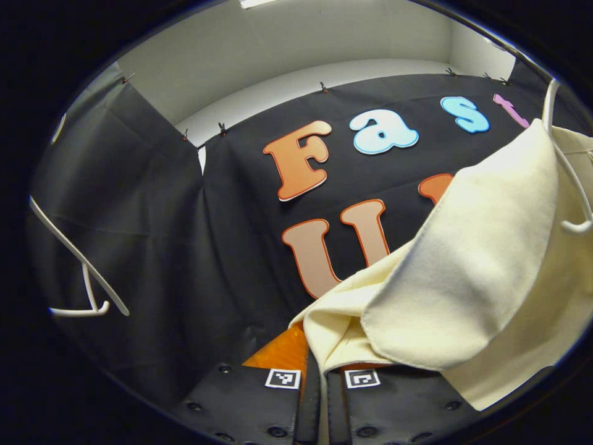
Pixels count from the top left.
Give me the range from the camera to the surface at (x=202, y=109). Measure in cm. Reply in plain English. Relative to the camera, the surface at (x=202, y=109) sits at a depth of 154 centimeters.
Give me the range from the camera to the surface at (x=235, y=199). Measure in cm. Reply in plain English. Relative to the camera, the surface at (x=235, y=199) sits at a depth of 74 centimeters.
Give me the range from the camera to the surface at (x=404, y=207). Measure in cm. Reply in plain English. Relative to the camera, the surface at (x=404, y=207) sits at a depth of 47 centimeters.
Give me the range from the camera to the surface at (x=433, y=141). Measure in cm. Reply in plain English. Relative to the camera, the surface at (x=433, y=141) sits at a depth of 46 centimeters.
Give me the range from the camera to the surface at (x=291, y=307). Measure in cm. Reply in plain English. Relative to the camera, the surface at (x=291, y=307) sits at a depth of 58 centimeters.
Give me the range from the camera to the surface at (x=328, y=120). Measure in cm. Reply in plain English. Relative to the camera, the surface at (x=328, y=120) sits at a depth of 66 centimeters.
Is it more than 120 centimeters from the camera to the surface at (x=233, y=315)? no
